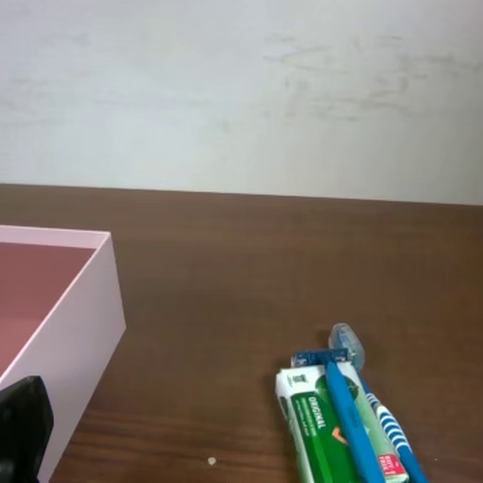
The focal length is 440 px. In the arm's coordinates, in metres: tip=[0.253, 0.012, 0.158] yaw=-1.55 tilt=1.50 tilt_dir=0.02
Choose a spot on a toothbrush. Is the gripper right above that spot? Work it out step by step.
Toothbrush: at (344, 416)
Going straight down, the gripper lands: below the picture
Offset right in the picture ≈ 0.052 m
Offset up in the picture ≈ 0.106 m
Picture right, in the arm's axes = (cos(yaw), sin(yaw)) = (cos(-1.55), sin(-1.55)) = (0.021, -1.000)
Picture up, in the arm's axes = (-sin(yaw), cos(yaw)) = (1.000, 0.021)
Move = offset right × picture right + offset up × picture up = 0.052 × (0.021, -1.000) + 0.106 × (1.000, 0.021) = (0.107, -0.050) m
New position = tip + move = (0.253, 0.012) + (0.107, -0.050) = (0.360, -0.038) m
Distance to move = √(0.107² + (-0.050)²) = 0.118 m
Lined up (within 0.02 m)? 0.118 ≥ 0.02, so no
